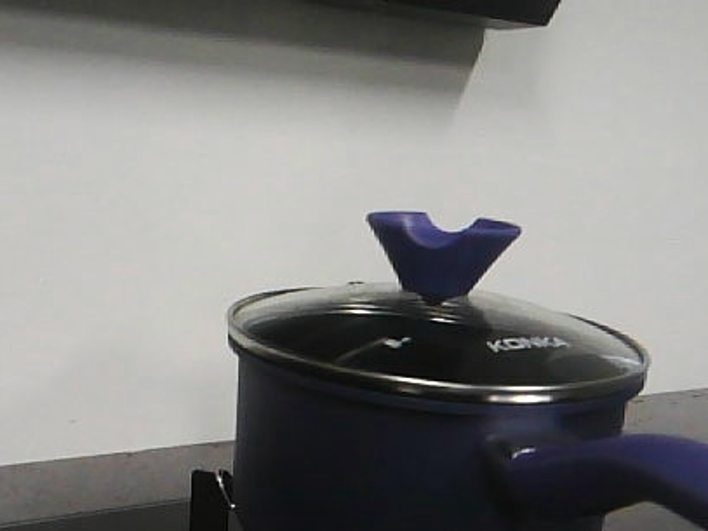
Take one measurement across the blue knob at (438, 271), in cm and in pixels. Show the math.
Actual size: about 3.0 cm
Edges: (436, 302), (443, 229)
Apparent size = sqrt((443 - 436)^2 + (302 - 229)^2) = 73 px
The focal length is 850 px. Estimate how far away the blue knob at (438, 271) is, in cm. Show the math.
Depth = focal length * actual size / apparent size = 850 * 3.0 / 73 = 34.9 cm
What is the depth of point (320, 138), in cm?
58.9
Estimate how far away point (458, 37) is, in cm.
61.3
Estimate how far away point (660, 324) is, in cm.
79.3
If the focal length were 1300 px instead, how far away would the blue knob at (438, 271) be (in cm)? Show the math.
Depth = focal length * actual size / apparent size = 1300 * 3.0 / 73 = 53.4 cm
